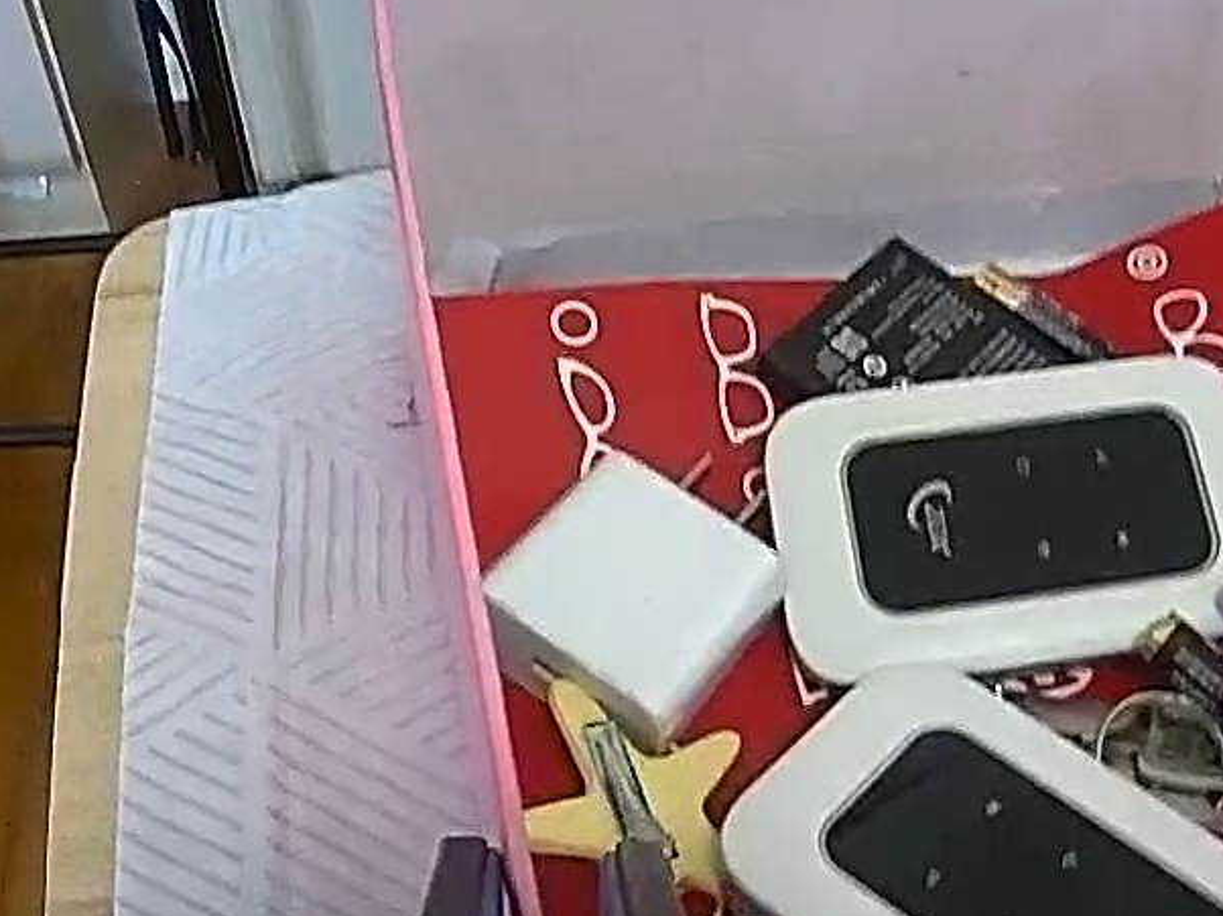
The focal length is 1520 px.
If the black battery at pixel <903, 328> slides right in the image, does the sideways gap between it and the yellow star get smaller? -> no
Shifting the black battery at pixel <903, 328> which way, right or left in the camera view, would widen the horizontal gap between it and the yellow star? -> right
